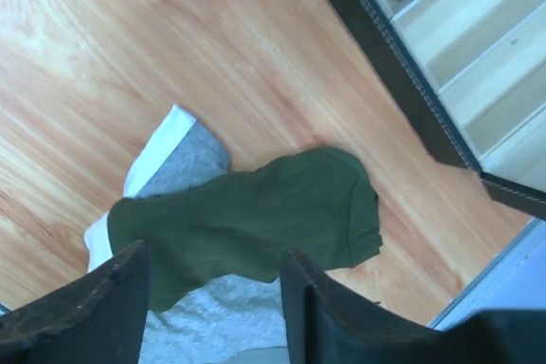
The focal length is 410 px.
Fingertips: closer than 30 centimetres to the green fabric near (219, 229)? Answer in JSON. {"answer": true}
